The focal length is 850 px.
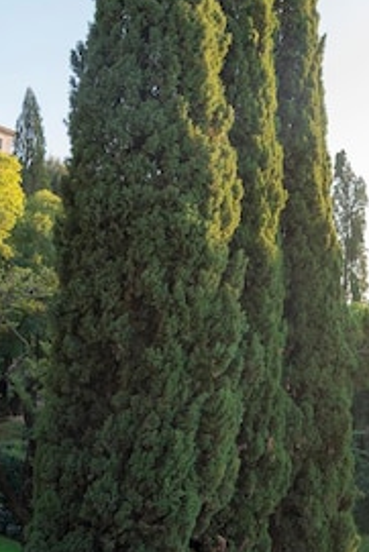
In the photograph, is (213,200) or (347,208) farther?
(347,208)

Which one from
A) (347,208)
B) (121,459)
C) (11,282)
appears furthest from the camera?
(347,208)

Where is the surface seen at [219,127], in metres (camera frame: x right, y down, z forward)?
(0.36, -1.52, 8.72)

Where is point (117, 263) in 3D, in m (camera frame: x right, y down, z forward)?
(-0.63, -0.11, 8.21)

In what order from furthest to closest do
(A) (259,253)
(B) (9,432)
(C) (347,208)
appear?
(C) (347,208)
(B) (9,432)
(A) (259,253)

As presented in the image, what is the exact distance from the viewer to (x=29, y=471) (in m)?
14.1

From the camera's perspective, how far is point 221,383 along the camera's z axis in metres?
8.37

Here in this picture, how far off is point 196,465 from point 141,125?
130 inches

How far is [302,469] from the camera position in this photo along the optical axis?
395 inches

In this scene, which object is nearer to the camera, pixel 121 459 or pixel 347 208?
pixel 121 459

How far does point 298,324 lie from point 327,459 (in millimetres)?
1682

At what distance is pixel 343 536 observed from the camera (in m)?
10.2

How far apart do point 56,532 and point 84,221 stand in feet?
9.77

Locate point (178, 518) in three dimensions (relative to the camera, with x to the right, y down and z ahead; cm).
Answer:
(-5, 225, 794)

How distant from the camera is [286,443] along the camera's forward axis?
9.87m

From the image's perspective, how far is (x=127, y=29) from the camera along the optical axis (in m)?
8.49

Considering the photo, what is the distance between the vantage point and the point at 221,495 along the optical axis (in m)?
8.46

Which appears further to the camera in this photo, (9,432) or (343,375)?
(9,432)

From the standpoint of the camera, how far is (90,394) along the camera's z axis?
27.3 ft

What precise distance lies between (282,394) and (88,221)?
9.88ft

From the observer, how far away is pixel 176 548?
26.1 ft

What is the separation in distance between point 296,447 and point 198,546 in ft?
6.31

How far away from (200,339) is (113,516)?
1813 millimetres
